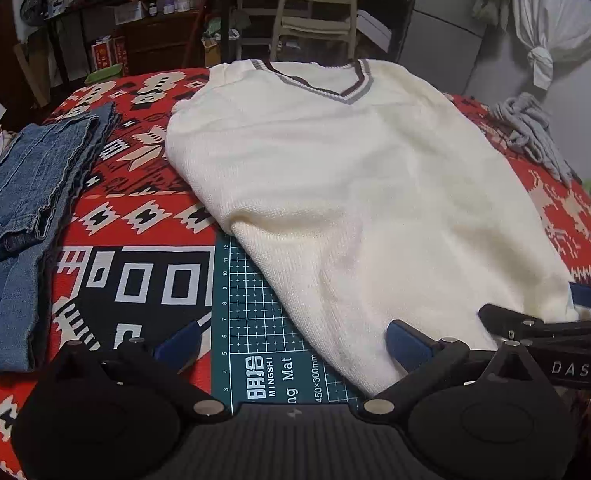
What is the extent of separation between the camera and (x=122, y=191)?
21.3 centimetres

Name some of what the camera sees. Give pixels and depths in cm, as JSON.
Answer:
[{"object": "green cutting mat", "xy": [252, 327], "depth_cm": 15.5}, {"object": "red patterned cloth", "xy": [140, 218], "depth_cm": 19.7}, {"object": "cream V-neck sweater", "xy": [353, 187], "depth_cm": 21.9}]

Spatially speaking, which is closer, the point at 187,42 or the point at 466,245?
the point at 466,245

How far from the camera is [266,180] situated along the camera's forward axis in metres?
0.20

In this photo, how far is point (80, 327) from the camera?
13.8cm

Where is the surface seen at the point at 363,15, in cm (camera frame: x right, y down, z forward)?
(35.3, -119.1, 114.9)

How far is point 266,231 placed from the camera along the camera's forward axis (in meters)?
0.18

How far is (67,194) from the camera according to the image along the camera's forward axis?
0.598 feet

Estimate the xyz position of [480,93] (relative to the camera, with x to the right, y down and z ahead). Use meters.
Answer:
(1.151, -0.941, 1.366)

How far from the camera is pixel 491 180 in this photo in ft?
0.84

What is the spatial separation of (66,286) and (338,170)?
23.0 centimetres

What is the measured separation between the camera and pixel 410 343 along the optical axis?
0.11 m

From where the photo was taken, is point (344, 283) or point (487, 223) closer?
point (344, 283)

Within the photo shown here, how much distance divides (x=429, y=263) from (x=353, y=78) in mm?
350

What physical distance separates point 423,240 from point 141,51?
1.84m

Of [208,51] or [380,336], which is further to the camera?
[208,51]

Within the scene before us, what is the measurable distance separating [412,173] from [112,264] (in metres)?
0.26

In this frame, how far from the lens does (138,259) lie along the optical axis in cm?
17.5
